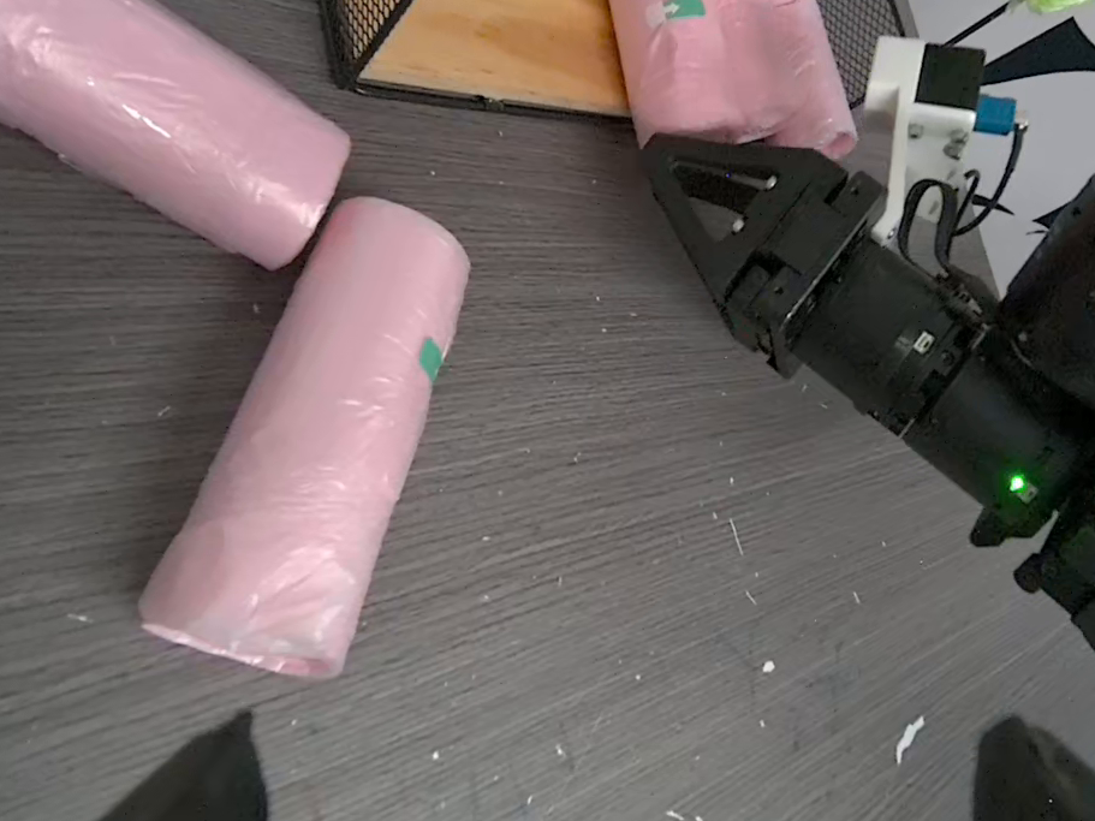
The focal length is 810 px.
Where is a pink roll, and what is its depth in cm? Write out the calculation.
Pixel: (319, 430)
Endpoints: (233, 659), (389, 202)
Apparent span = √((389 - 233)² + (659 - 202)²) = 483 px
Physical span ≈ 13.4 cm
Depth = focal length × physical span / apparent span = 810 × 13.4 / 483 = 22.5 cm
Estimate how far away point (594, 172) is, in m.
0.399
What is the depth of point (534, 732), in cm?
29.4
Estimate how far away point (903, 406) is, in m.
0.304
